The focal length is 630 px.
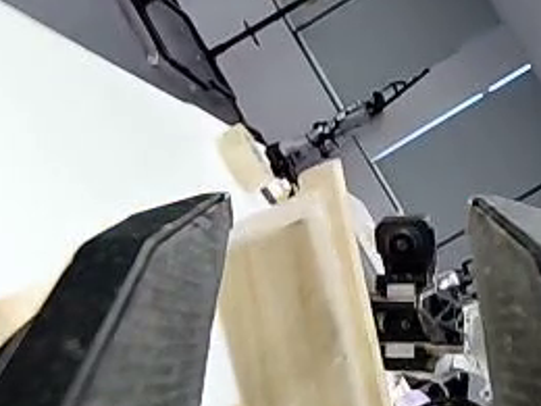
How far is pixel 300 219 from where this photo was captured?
15.9cm

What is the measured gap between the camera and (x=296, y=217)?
160 millimetres

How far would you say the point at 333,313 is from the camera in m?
0.157

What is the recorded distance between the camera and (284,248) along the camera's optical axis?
0.160m

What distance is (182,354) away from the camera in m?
0.083

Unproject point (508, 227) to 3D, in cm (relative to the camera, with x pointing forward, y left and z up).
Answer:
(7.8, -3.1, -0.3)

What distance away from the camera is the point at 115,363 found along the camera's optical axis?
66 mm

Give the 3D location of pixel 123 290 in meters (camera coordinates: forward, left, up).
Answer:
(0.071, 0.015, -0.009)

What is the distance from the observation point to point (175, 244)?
82 mm

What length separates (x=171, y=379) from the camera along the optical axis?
0.078 m

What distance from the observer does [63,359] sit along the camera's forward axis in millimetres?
64
